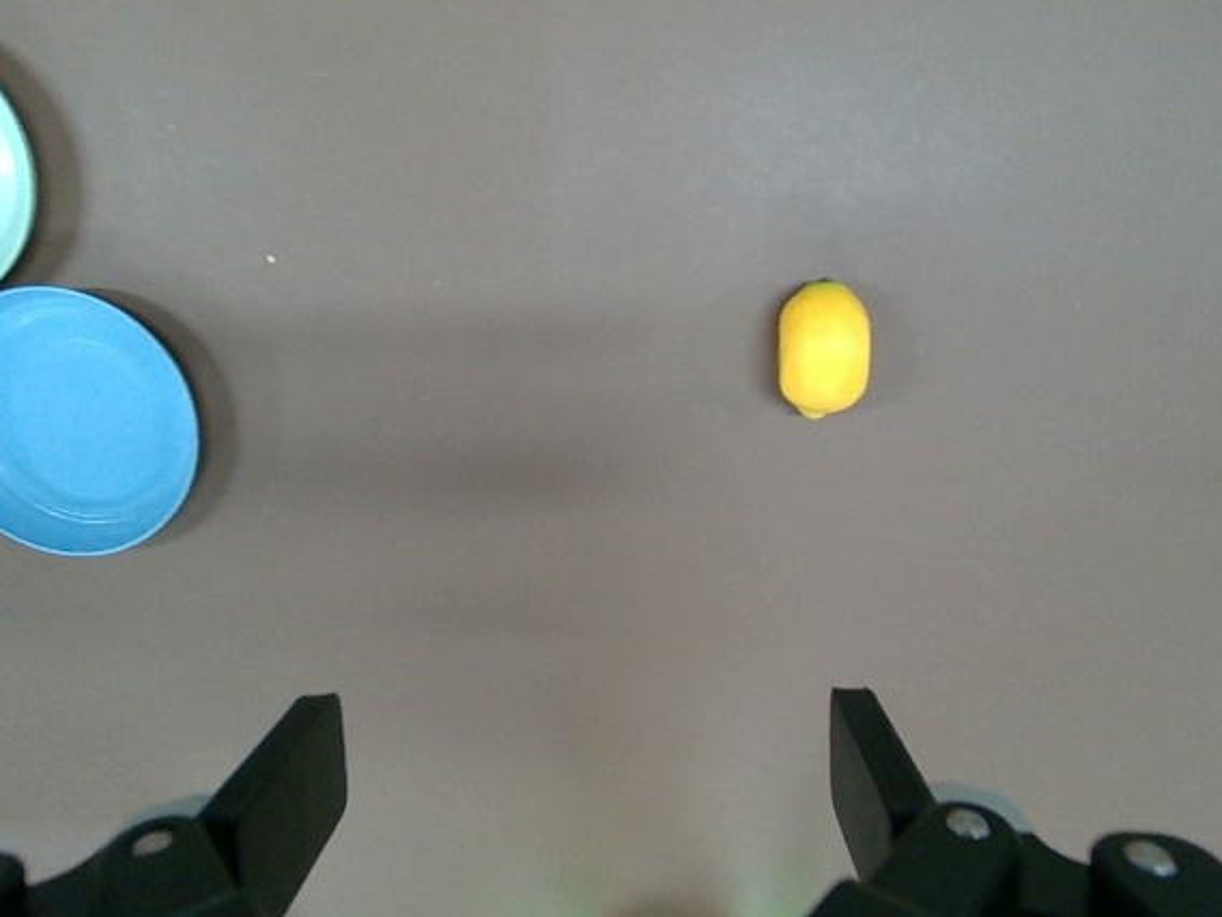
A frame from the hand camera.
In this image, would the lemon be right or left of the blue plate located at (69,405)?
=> Right.
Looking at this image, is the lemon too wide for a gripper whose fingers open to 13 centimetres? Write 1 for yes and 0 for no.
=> 0
